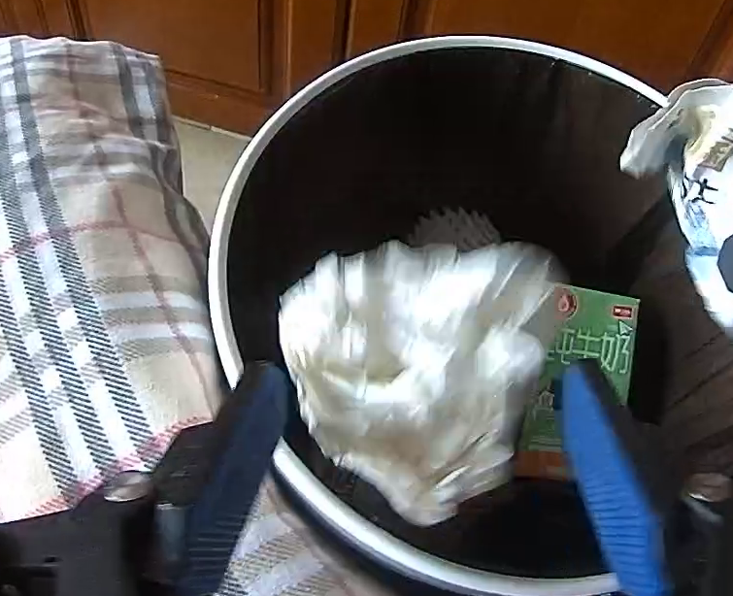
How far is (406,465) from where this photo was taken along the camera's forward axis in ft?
0.59

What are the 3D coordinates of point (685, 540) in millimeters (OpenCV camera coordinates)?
(43, 35, 70)

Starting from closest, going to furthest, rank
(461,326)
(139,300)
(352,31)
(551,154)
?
(139,300), (461,326), (551,154), (352,31)

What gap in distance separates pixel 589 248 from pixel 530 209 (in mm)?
36

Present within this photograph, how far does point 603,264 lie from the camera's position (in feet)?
0.91

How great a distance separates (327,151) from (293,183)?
21 millimetres

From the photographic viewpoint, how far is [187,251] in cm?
20.4

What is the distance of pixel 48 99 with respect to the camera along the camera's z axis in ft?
0.70

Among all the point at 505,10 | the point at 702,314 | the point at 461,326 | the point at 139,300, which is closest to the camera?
the point at 139,300

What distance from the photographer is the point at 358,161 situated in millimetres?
231

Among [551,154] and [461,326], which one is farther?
[551,154]

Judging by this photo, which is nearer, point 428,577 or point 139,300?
point 428,577

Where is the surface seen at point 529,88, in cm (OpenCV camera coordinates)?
(6.8, -8.6, 23.2)

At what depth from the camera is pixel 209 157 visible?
771 mm

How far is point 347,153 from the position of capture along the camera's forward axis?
22.3cm

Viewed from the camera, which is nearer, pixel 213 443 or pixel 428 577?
pixel 213 443

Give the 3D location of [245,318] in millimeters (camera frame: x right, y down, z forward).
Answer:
(-33, 6, 162)

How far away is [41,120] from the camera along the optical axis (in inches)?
7.92

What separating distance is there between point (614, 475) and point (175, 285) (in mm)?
140

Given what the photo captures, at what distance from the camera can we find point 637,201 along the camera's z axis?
245mm

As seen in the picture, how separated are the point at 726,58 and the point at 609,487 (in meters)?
0.56

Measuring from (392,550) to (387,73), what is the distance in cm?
16.3

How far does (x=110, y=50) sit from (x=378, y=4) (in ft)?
1.21
